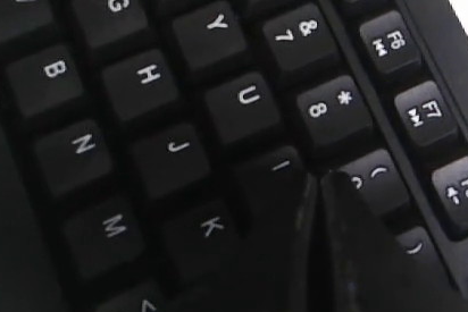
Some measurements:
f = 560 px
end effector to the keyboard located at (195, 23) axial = 28 millimeters
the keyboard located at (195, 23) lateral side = left
